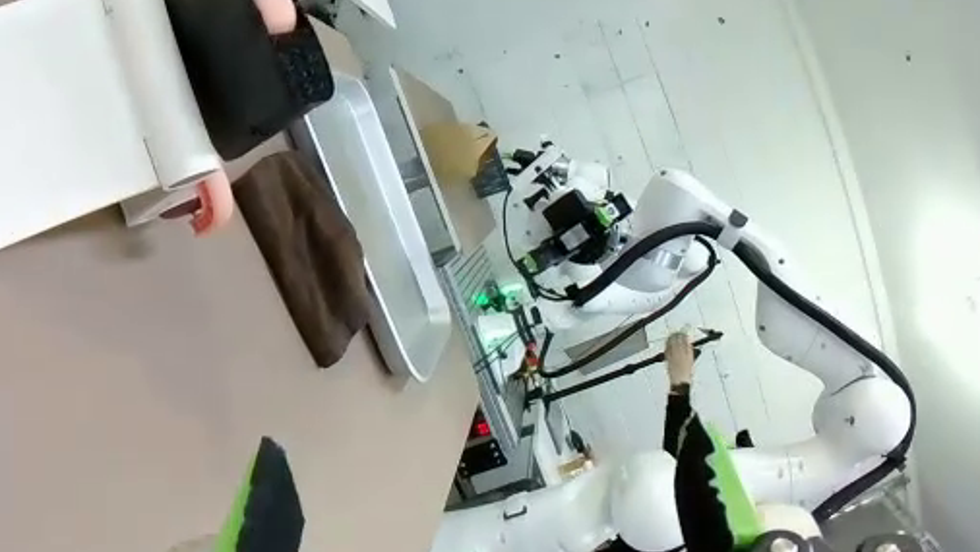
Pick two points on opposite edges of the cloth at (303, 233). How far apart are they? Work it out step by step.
Physical size: about 16.6 cm
Edge pixels: (267, 157), (352, 335)
Apparent size = sqrt((352 - 267)^2 + (335 - 157)^2) = 197 px
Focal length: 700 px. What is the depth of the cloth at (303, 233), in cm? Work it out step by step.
Distance = focal length * physical size / apparent size = 700 * 16.6 / 197 = 59.0 cm
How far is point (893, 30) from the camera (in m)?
2.676
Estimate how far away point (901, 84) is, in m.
2.821
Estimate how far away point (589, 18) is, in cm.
397.2
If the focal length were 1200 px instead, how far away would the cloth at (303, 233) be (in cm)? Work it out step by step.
Distance = focal length * physical size / apparent size = 1200 * 16.6 / 197 = 101.1 cm
